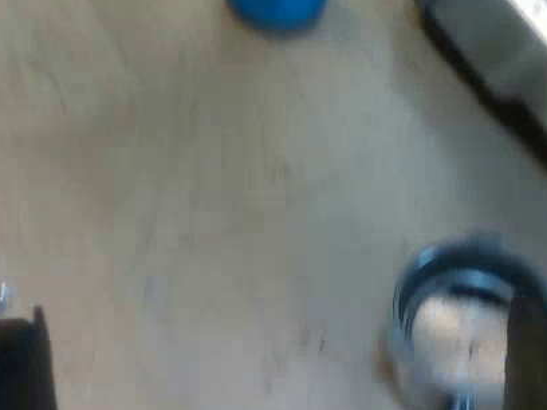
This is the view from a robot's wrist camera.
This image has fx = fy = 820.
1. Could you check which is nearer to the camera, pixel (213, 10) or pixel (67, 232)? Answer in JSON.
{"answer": "pixel (67, 232)"}
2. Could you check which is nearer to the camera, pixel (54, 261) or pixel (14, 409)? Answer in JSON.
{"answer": "pixel (14, 409)"}
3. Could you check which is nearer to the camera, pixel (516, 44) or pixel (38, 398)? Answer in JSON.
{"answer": "pixel (38, 398)"}
